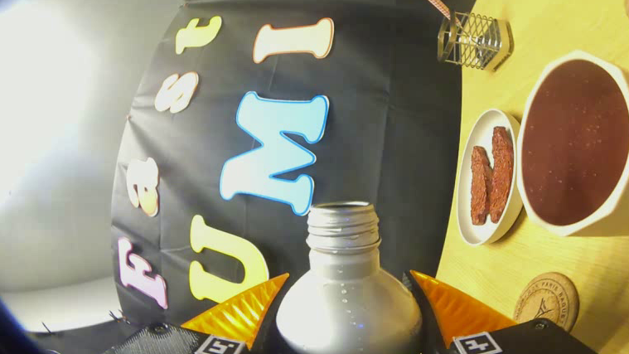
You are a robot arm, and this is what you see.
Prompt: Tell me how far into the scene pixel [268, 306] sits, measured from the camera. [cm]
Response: 10.7 cm.

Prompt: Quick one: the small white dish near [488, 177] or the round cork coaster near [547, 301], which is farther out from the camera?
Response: The small white dish.

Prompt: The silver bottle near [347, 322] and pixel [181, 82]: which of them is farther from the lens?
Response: Pixel [181, 82].

